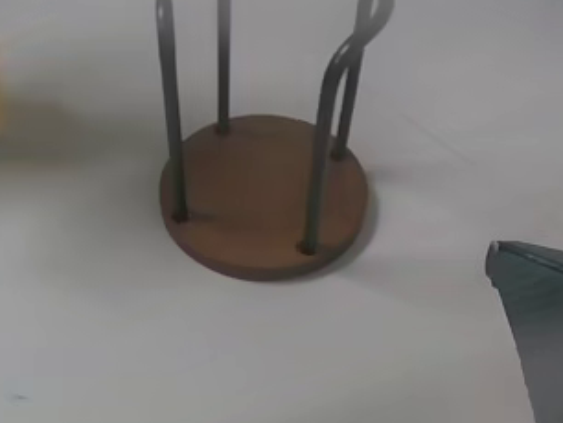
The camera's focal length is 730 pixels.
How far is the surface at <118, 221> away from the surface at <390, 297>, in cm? Estimated: 13.2 centimetres.
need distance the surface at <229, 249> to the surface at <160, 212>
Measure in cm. Around 4.2 centimetres.
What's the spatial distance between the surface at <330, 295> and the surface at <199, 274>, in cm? About 5.9 centimetres.
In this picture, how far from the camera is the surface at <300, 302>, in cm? About 32.7 centimetres from the camera.
